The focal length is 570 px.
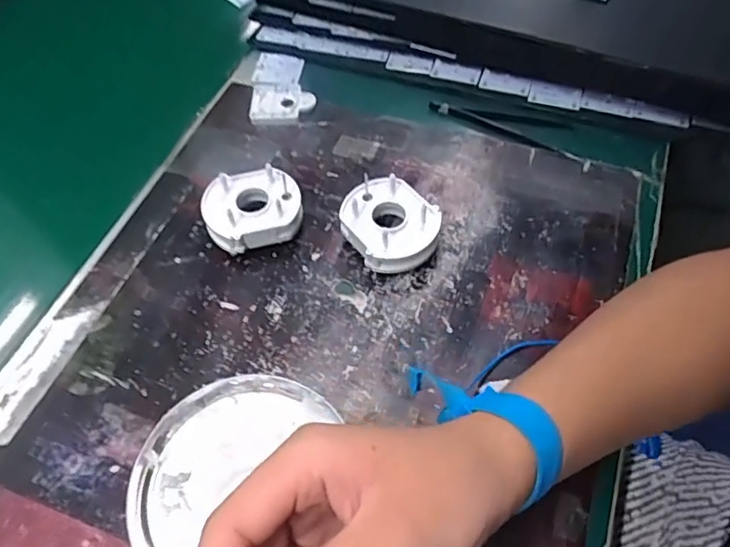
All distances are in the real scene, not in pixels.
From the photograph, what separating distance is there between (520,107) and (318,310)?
26.1 cm

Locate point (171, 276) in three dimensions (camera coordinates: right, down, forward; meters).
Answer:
(-0.142, 0.002, 0.414)

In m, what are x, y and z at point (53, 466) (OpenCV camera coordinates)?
(-0.189, 0.117, 0.341)

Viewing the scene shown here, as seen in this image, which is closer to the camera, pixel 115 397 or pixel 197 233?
pixel 115 397

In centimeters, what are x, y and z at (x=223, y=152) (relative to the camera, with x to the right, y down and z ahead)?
(-12.0, -10.3, 48.5)

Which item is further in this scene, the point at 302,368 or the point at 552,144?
the point at 552,144

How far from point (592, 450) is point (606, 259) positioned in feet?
0.544

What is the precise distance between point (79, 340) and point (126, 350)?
0.035m

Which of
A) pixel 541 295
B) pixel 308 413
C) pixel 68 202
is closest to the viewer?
pixel 308 413

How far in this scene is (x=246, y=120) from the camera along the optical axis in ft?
1.638

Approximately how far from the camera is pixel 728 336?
1.033 feet

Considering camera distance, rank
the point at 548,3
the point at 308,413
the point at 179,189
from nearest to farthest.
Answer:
the point at 308,413 → the point at 179,189 → the point at 548,3

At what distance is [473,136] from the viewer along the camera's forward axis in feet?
1.579

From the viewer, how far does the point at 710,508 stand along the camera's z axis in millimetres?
471

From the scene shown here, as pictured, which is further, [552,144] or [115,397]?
[552,144]

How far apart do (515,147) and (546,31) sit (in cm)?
16.7

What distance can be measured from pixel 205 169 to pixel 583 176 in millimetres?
310

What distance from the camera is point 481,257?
1.359ft

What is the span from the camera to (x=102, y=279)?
1.364 ft

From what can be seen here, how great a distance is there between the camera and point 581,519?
12.56 inches

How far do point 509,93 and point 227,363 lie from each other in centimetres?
33.7

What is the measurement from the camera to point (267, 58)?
0.549m

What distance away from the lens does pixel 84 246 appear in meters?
0.953
